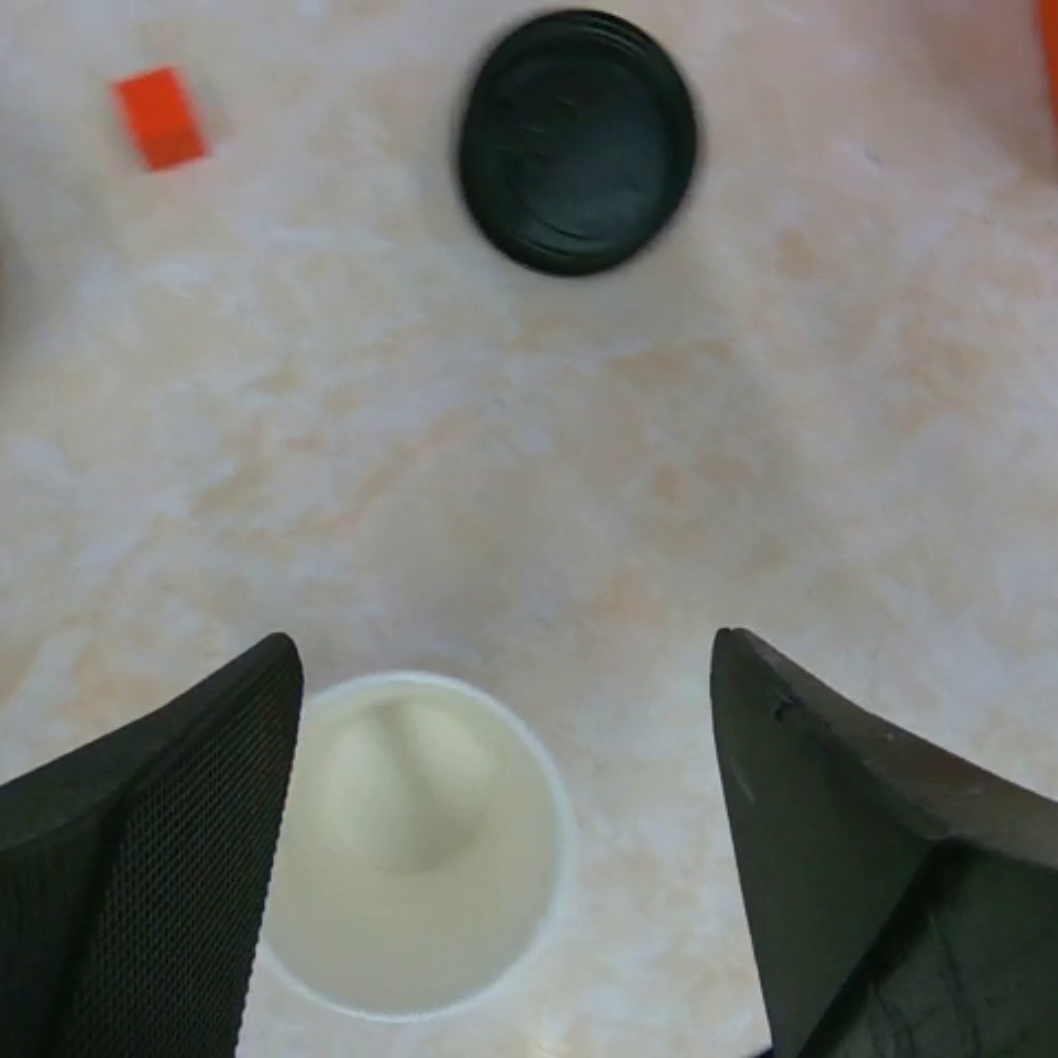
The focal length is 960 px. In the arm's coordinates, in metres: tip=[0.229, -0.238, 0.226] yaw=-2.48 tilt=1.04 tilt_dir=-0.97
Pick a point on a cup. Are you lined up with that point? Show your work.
Cup: at (428, 825)
Going straight down, the gripper lands at: (451, 672)
Offset right in the picture ~ -0.008 m
Offset up in the picture ~ -0.056 m
Picture right, in the arm's axes = (cos(yaw), sin(yaw)) = (cos(-2.48), sin(-2.48)) = (-0.789, -0.614)
Picture up, in the arm's axes = (-sin(yaw), cos(yaw)) = (0.614, -0.789)
Move = offset right * picture right + offset up * picture up = -0.008 * (-0.789, -0.614) + (-0.056) * (0.614, -0.789) = (-0.028, 0.049) m
New position = tip + move = (0.229, -0.238) + (-0.028, 0.049) = (0.201, -0.189) m
Distance to move = sqrt((-0.028)**2 + 0.049**2) = 0.056 m
Lined up (within 0.02 m)? 0.056 >= 0.02, so no
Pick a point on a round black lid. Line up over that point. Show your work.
Round black lid: at (576, 144)
Going straight down, the gripper lands at: (451, 672)
Offset right in the picture ~ 0.045 m
Offset up in the picture ~ 0.203 m
Picture right, in the arm's axes = (cos(yaw), sin(yaw)) = (cos(-2.48), sin(-2.48)) = (-0.789, -0.614)
Picture up, in the arm's axes = (-sin(yaw), cos(yaw)) = (0.614, -0.789)
Move = offset right * picture right + offset up * picture up = 0.045 * (-0.789, -0.614) + 0.203 * (0.614, -0.789) = (0.089, -0.188) m
New position = tip + move = (0.229, -0.238) + (0.089, -0.188) = (0.318, -0.426) m
Distance to move = sqrt(0.089**2 + (-0.188)**2) = 0.208 m
Lined up to begin with (within 0.02 m)? 0.208 >= 0.02, so no
